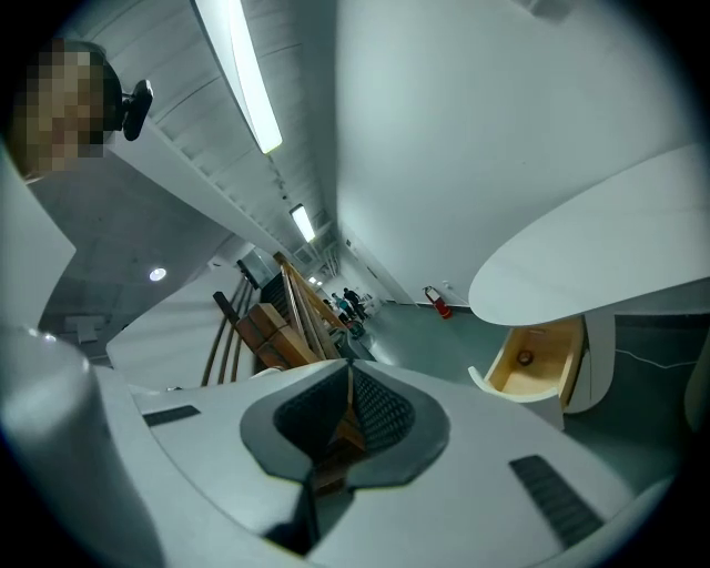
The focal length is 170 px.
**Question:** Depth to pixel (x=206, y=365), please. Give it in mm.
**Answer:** Approximately 1529 millimetres.

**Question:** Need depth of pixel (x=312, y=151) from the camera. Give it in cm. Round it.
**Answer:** Somewhere near 176 centimetres.

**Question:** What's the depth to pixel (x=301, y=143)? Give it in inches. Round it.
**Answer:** I'd estimate 61 inches.

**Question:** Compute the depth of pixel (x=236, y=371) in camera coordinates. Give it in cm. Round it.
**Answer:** About 192 centimetres from the camera.

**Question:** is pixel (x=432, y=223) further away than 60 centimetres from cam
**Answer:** yes

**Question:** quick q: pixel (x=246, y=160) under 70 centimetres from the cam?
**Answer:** no

